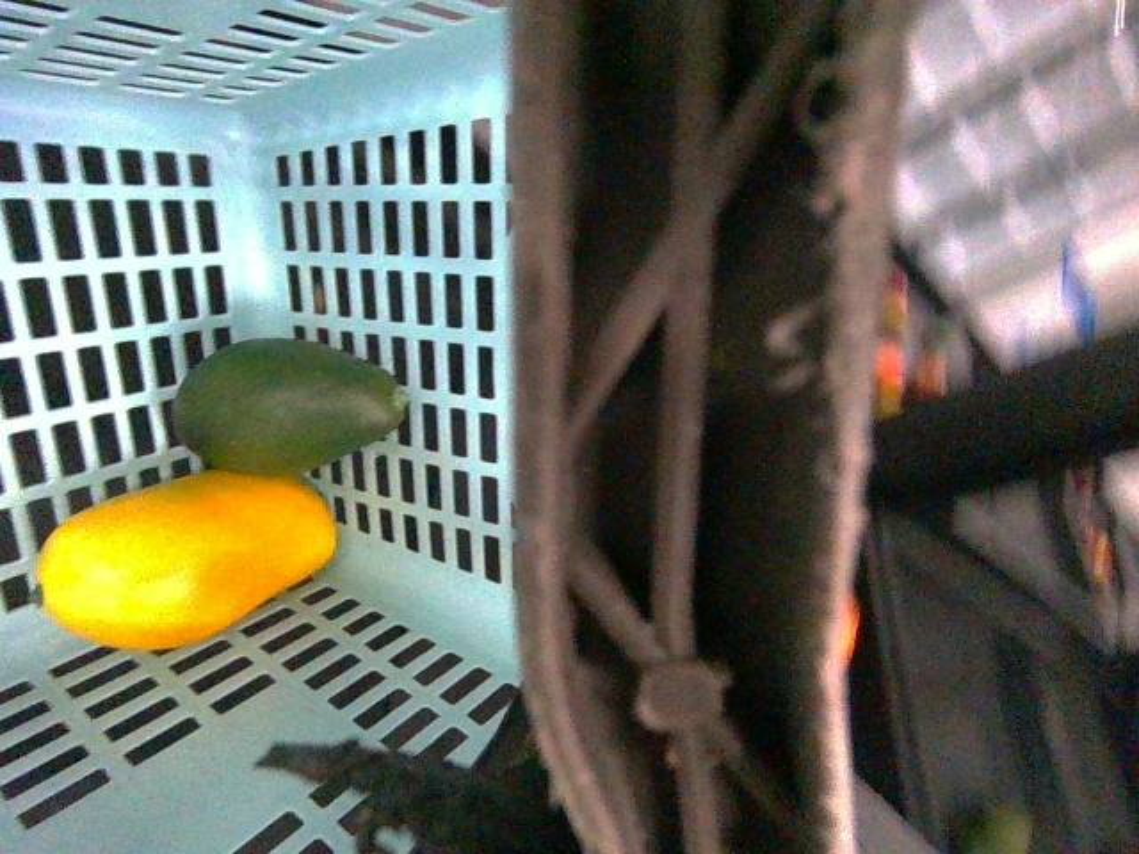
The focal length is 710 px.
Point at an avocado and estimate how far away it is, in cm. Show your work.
Position in the image: (274, 404)
Opposite edges: (175, 406), (406, 406)
Size in pixels = 406 - 175 = 231 px
True size ≈ 8.9 cm
Distance from the camera = focal length × true size / size in pixels = 710 × 8.9 / 231 = 27.4 cm
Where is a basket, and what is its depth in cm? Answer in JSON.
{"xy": [226, 169], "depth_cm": 29.9}
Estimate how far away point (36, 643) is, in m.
0.28
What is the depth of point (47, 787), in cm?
22.6
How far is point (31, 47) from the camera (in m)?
0.20
